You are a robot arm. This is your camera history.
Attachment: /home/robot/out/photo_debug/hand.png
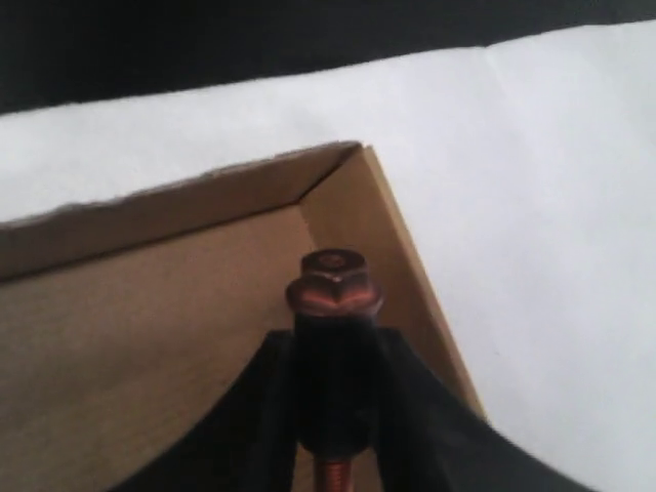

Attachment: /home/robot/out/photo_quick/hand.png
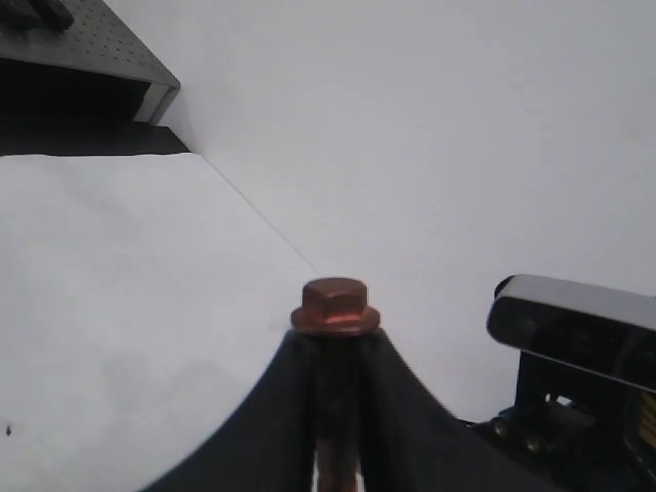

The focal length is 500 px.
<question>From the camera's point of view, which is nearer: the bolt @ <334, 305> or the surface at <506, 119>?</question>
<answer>the bolt @ <334, 305></answer>
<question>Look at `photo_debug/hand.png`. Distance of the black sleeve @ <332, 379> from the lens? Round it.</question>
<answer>10 cm</answer>
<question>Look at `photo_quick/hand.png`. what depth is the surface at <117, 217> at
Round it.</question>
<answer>54 cm</answer>
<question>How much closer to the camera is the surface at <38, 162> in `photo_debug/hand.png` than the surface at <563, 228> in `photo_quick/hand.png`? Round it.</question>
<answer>41 cm</answer>
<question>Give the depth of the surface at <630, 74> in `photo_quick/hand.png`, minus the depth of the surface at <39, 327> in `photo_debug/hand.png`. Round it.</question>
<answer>38 cm</answer>
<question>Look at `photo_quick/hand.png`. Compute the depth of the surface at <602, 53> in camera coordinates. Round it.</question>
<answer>52 cm</answer>
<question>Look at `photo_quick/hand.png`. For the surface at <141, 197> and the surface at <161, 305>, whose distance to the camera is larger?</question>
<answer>the surface at <141, 197></answer>
